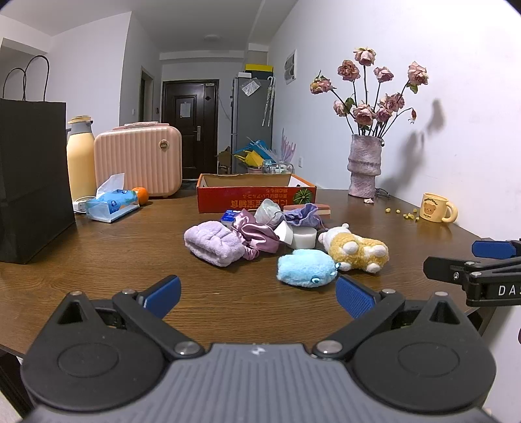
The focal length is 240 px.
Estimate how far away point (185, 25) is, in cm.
269.3
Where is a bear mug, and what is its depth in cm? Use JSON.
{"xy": [436, 208], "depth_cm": 61.7}
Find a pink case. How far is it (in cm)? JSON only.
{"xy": [138, 159], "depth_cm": 69.6}
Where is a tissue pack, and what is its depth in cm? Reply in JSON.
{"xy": [112, 203], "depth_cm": 53.2}
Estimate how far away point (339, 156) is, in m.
1.474
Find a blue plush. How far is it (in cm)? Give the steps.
Position in the image: (306, 267)
Edge pixels: (277, 268), (337, 268)
Size in pixels = 337 - 277 = 60 px
Physical size: about 8.7 cm
Distance = focal length * physical size / size in pixels = 240 * 8.7 / 60 = 34.8 cm
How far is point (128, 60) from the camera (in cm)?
229.6
